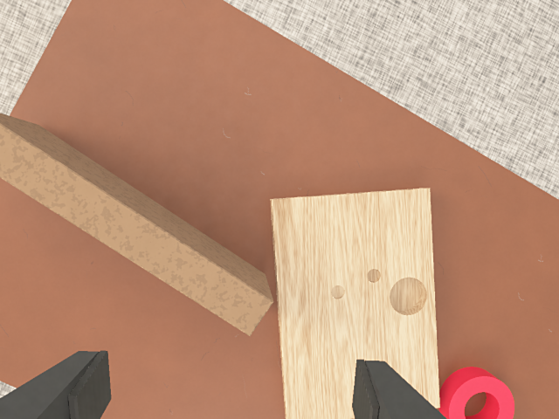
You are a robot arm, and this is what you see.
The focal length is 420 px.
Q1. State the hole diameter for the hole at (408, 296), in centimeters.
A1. Approximately 3.2 cm

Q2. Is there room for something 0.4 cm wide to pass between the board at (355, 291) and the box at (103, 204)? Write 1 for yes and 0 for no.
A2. 1

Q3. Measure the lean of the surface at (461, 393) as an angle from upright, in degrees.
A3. Approximately 89°

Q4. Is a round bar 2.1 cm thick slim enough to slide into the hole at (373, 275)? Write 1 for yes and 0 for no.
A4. 0

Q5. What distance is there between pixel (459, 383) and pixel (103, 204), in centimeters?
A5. Approximately 32.0 cm

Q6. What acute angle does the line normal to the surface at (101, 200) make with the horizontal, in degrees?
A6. Approximately 90°

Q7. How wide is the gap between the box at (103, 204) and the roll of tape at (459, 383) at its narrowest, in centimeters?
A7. Approximately 19.0 cm

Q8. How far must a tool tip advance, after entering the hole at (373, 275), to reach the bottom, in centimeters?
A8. Approximately 0.5 cm

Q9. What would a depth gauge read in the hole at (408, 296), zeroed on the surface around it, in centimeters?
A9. Approximately 1.2 cm

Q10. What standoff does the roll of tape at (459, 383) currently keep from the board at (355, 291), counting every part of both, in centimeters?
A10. Approximately 0.6 cm

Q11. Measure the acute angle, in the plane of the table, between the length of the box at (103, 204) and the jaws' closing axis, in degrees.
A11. Approximately 32°

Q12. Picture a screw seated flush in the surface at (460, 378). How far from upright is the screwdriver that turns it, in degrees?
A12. Approximately 90°

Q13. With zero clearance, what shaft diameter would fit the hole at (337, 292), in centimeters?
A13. Approximately 1.1 cm

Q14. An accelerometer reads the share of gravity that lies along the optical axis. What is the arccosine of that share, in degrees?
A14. Approximately 7°

